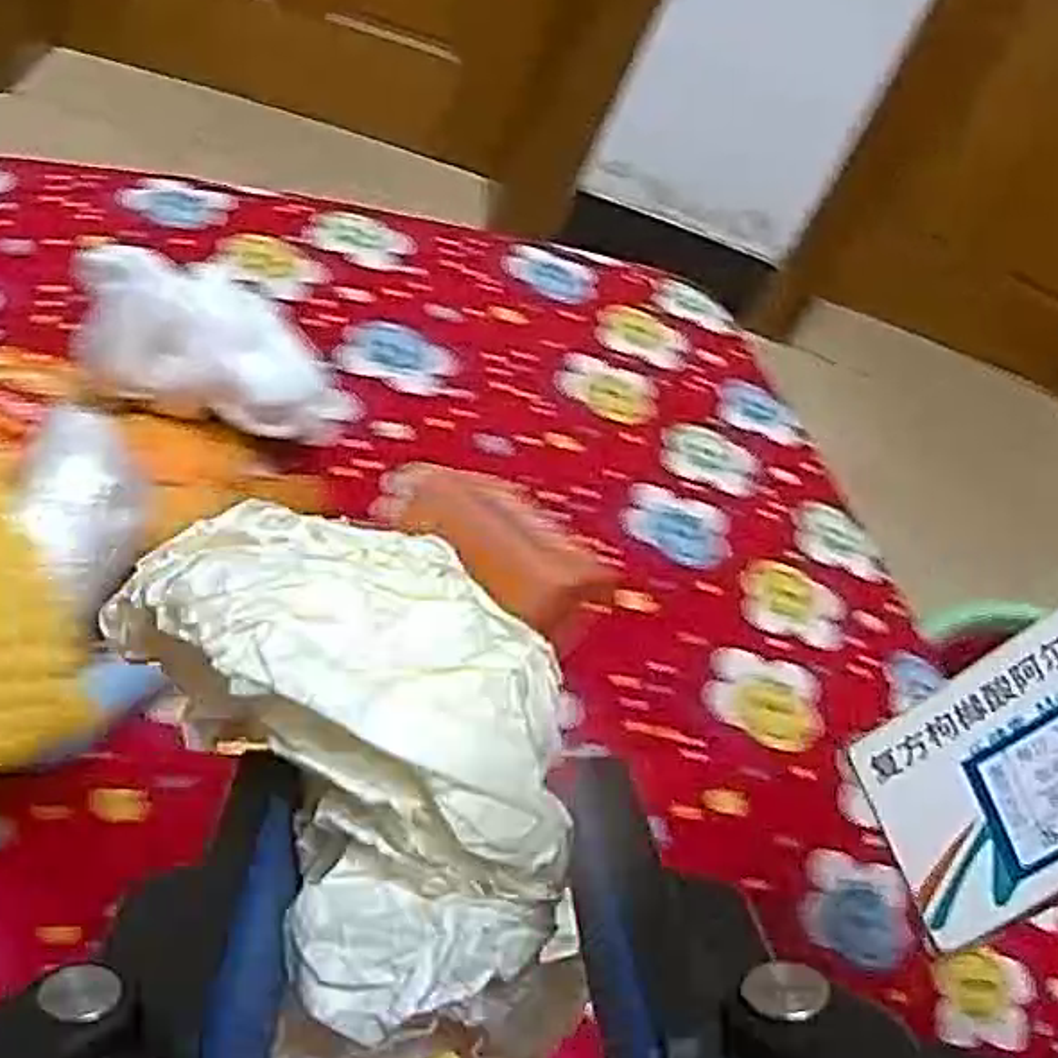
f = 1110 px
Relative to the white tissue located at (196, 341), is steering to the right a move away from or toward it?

away from

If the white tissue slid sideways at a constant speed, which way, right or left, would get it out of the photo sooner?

left

